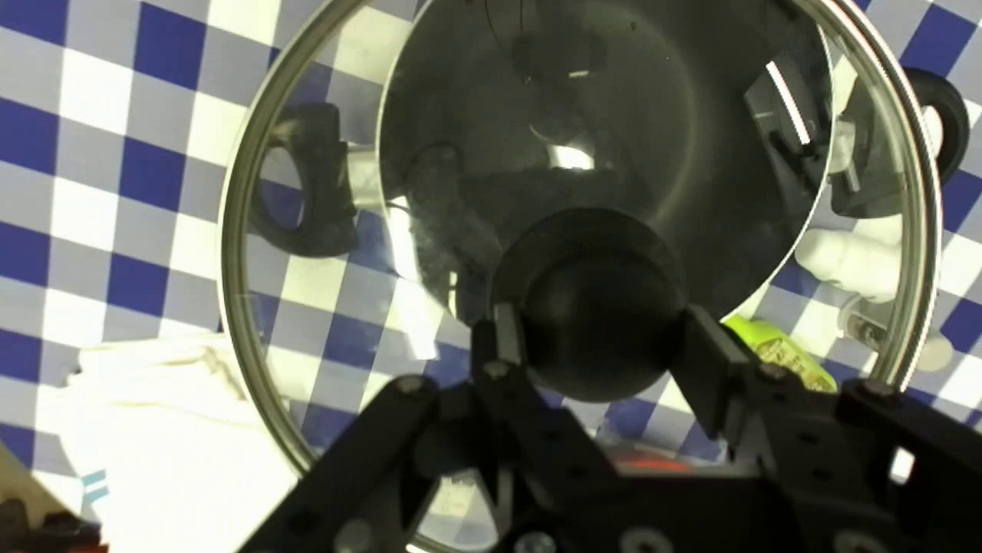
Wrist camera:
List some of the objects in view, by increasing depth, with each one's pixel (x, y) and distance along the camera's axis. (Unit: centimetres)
- black cooking pot: [706, 125]; 22.2 cm
- white plastic bottle: [870, 268]; 41.5 cm
- green packet: [769, 343]; 44.7 cm
- white cloth: [189, 463]; 45.8 cm

